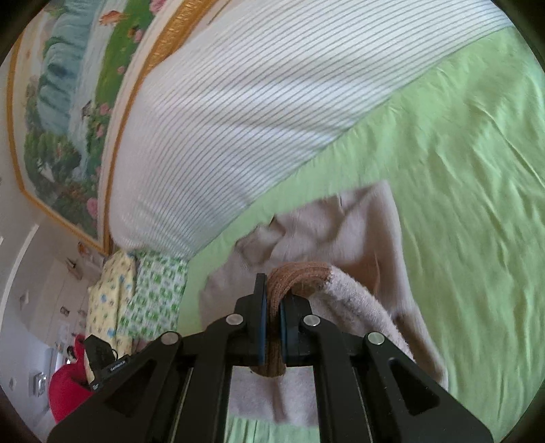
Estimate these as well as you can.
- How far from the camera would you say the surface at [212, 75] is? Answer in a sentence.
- It's about 0.247m away.
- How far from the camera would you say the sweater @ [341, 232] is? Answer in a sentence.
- It's about 0.280m away.
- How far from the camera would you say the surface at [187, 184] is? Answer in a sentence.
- It's about 0.415m away.
